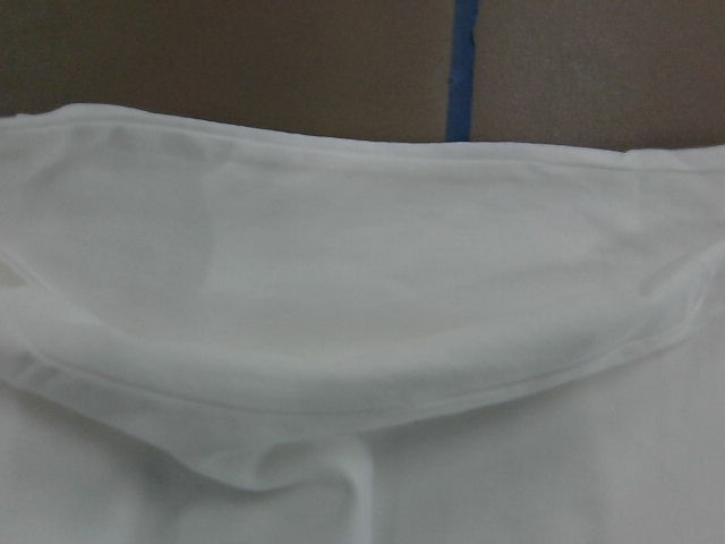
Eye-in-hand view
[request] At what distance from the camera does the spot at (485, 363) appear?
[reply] Approx. 7.3 in.
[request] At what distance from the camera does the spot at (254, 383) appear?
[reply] Approx. 7.0 in.
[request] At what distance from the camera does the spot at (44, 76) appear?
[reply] Approx. 8.5 in.
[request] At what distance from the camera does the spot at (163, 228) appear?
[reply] Approx. 7.8 in.
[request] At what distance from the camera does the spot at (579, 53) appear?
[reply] Approx. 8.4 in.
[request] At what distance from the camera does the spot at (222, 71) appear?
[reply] Approx. 8.4 in.
